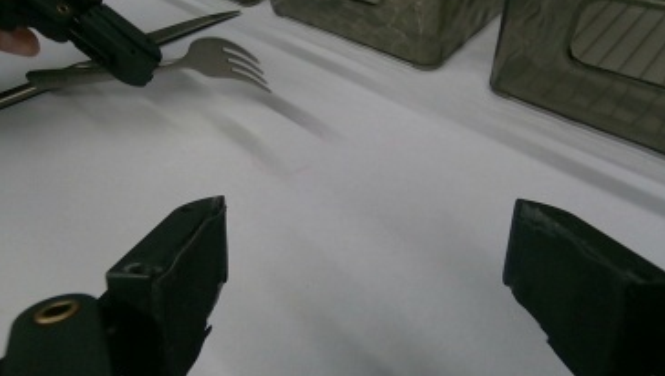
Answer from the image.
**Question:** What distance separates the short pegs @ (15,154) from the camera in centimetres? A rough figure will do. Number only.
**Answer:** Not in frame.

**Question:** Point to the fork.
**Answer:** (214,57)

**Question:** How far away from the viewer does the spot at (132,37) sit in centimetres? A rough figure will do. Number only.
**Answer:** 22

